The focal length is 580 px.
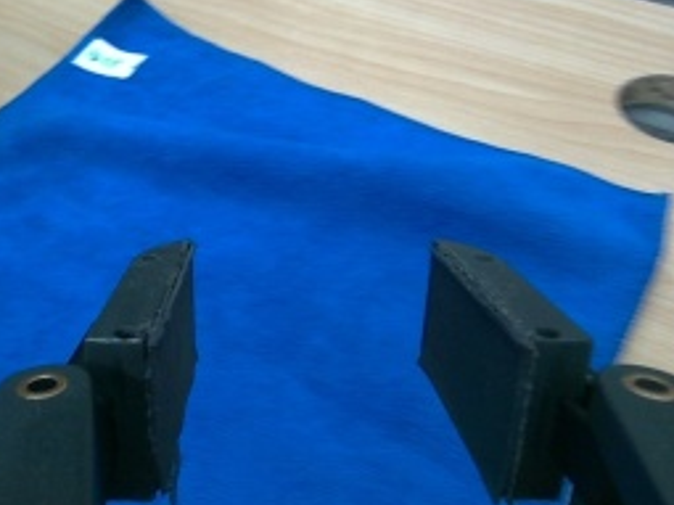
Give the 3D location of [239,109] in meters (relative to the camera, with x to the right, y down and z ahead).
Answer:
(-0.049, -0.070, 0.279)

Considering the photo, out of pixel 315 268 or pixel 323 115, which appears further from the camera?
pixel 323 115

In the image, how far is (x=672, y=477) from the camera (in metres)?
0.058

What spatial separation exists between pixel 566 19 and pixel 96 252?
27.5cm

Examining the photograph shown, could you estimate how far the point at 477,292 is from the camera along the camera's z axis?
0.292ft

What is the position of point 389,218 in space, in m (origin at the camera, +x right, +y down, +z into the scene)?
(0.020, -0.014, 0.235)

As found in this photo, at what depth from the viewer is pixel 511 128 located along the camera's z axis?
27.6 cm

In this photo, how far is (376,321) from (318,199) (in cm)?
5.9

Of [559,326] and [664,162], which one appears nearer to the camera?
[559,326]

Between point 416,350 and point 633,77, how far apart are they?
0.190 m

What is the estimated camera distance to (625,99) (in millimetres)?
290

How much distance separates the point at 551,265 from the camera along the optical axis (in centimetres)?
22.4

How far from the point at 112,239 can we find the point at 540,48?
0.778ft

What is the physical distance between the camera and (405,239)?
0.760ft

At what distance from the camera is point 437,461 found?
18.3cm

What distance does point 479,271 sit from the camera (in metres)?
0.095

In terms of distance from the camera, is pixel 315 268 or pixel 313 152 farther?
pixel 313 152

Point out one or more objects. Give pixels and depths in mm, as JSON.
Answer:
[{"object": "cloth", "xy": [273, 220], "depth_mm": 236}]
